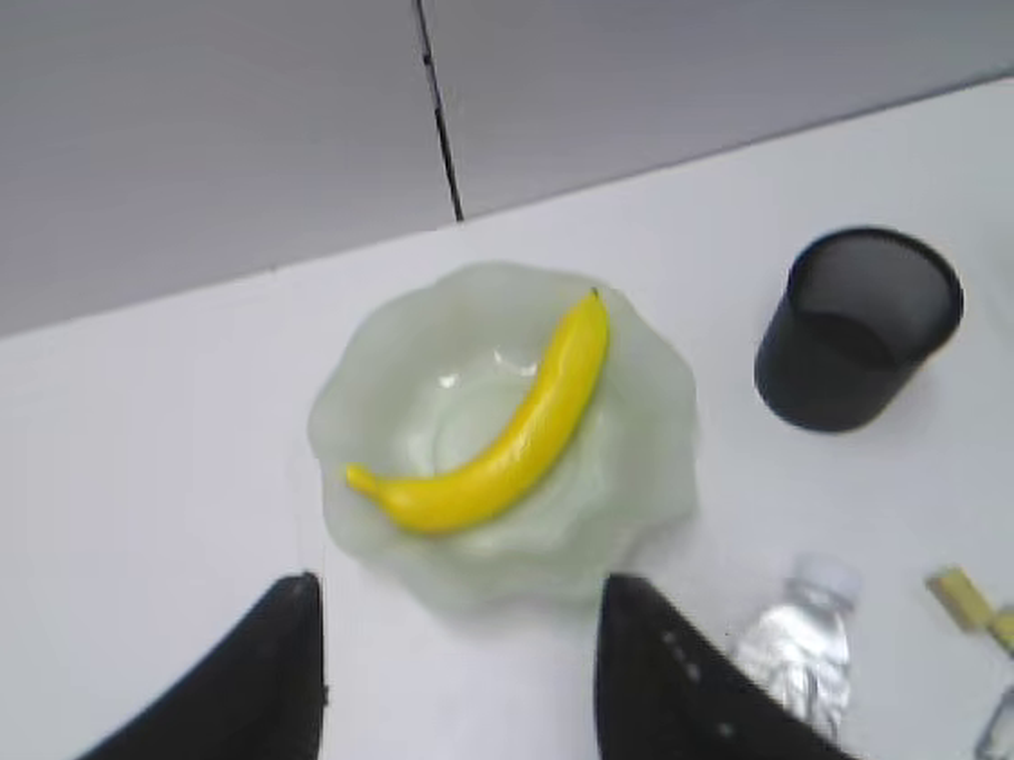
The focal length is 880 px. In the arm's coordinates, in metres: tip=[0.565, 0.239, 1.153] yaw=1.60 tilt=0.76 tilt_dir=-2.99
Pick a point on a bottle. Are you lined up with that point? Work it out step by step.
Bottle: pixel (794, 650)
Where the gripper would land, going straight down: (524, 740)
Gap right in the picture: about 0.142 m
Gap up in the picture: about 0.046 m
Picture right, in the arm's axes = (cos(yaw), sin(yaw)) = (cos(1.60), sin(1.60)) = (-0.029, 1.000)
Picture up, in the arm's axes = (-sin(yaw), cos(yaw)) = (-1.000, -0.029)
Move = gap right * picture right + gap up * picture up = 0.142 * (-0.029, 1.000) + 0.046 * (-1.000, -0.029) = (-0.050, 0.141) m
Target = tip + move = (0.565, 0.239) + (-0.050, 0.141) = (0.515, 0.380) m
Length of the move = sqrt((-0.050)^2 + 0.141^2) = 0.150 m
Lined up (within 0.02 m)? 0.150 >= 0.02, so no
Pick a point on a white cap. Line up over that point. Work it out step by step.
White cap: pixel (820, 569)
Where the gripper would land, going straight down: (524, 740)
Gap right in the picture: about 0.161 m
Gap up in the picture: about 0.088 m
Picture right, in the arm's axes = (cos(yaw), sin(yaw)) = (cos(1.60), sin(1.60)) = (-0.029, 1.000)
Picture up, in the arm's axes = (-sin(yaw), cos(yaw)) = (-1.000, -0.029)
Move = gap right * picture right + gap up * picture up = 0.161 * (-0.029, 1.000) + 0.088 * (-1.000, -0.029) = (-0.093, 0.158) m
Target = tip + move = (0.565, 0.239) + (-0.093, 0.158) = (0.472, 0.397) m
Length of the move = sqrt((-0.093)^2 + 0.158^2) = 0.183 m
Lined up before the move (within 0.02 m)? 0.183 >= 0.02, so no
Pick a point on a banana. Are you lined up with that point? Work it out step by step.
Banana: pixel (455, 500)
Where the gripper would land, going straight down: (524, 740)
Gap right in the picture: about -0.034 m
Gap up in the picture: about 0.122 m
Picture right, in the arm's axes = (cos(yaw), sin(yaw)) = (cos(1.60), sin(1.60)) = (-0.029, 1.000)
Picture up, in the arm's axes = (-sin(yaw), cos(yaw)) = (-1.000, -0.029)
Move = gap right * picture right + gap up * picture up = -0.034 * (-0.029, 1.000) + 0.122 * (-1.000, -0.029) = (-0.121, -0.038) m
Target = tip + move = (0.565, 0.239) + (-0.121, -0.038) = (0.444, 0.201) m
Length of the move = sqrt((-0.121)^2 + (-0.038)^2) = 0.127 m
Lined up (within 0.02 m)? 0.127 >= 0.02, so no
